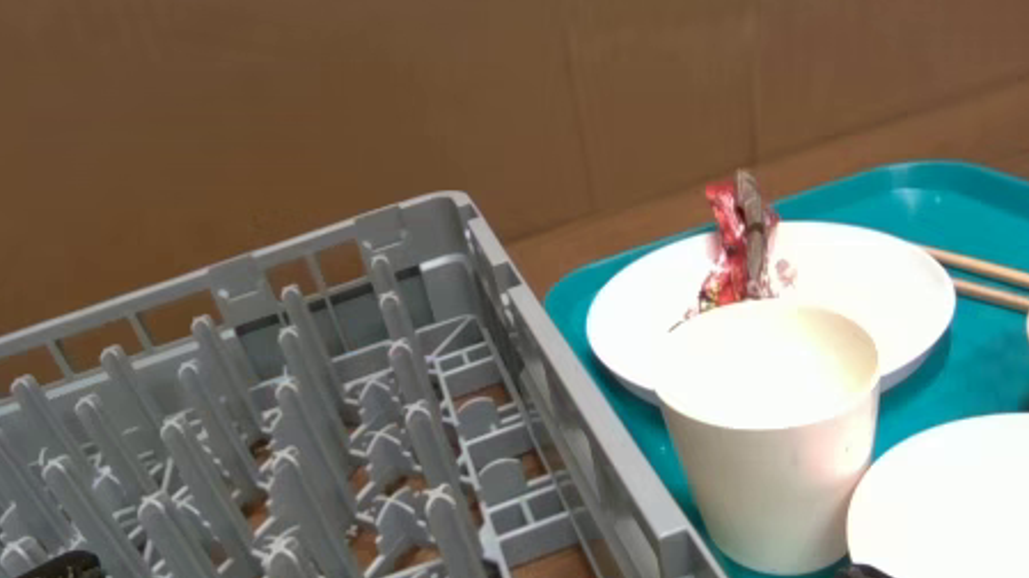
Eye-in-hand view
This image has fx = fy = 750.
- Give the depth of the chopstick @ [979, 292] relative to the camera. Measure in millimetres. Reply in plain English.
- The distance between the lens and the chopstick @ [979, 292] is 385 millimetres.
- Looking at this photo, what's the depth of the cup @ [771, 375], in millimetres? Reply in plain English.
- The z-distance from the camera to the cup @ [771, 375] is 281 millimetres.
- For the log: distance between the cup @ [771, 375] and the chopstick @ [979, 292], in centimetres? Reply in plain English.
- The distance from the cup @ [771, 375] to the chopstick @ [979, 292] is 18.7 centimetres.
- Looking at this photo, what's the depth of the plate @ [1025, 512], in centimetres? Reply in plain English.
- Seen from the camera, the plate @ [1025, 512] lies at a depth of 24.5 centimetres.
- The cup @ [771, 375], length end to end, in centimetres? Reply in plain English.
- Along its longest axis, the cup @ [771, 375] measures 10.0 centimetres.
